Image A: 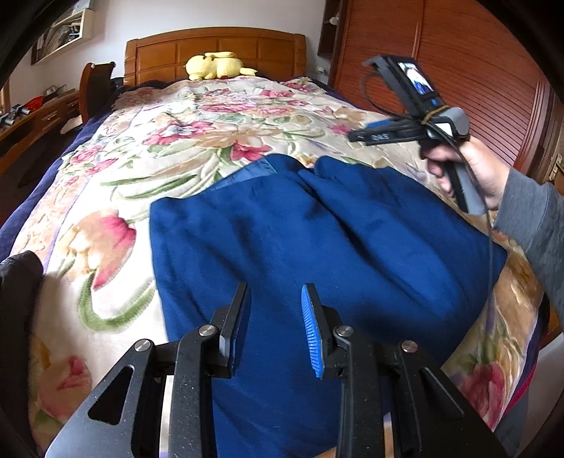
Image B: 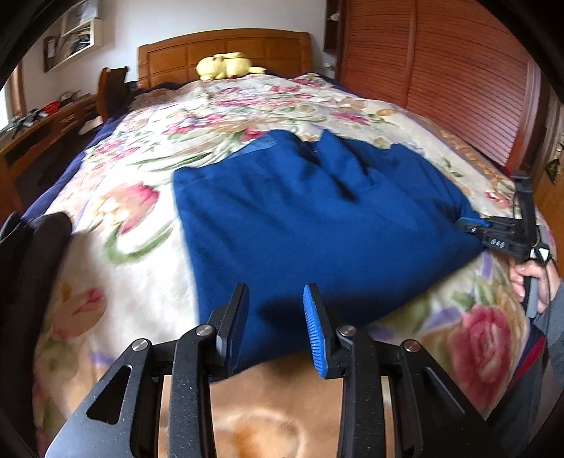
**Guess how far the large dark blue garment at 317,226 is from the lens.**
20.7 cm.

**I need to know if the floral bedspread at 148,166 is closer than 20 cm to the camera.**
No.

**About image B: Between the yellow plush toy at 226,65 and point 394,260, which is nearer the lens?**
Point 394,260.

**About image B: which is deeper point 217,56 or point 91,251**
Point 217,56.

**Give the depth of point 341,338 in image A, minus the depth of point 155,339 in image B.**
-7.5 cm.

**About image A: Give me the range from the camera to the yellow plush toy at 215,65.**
101.1 cm.

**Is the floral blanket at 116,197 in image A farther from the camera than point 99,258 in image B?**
Yes.

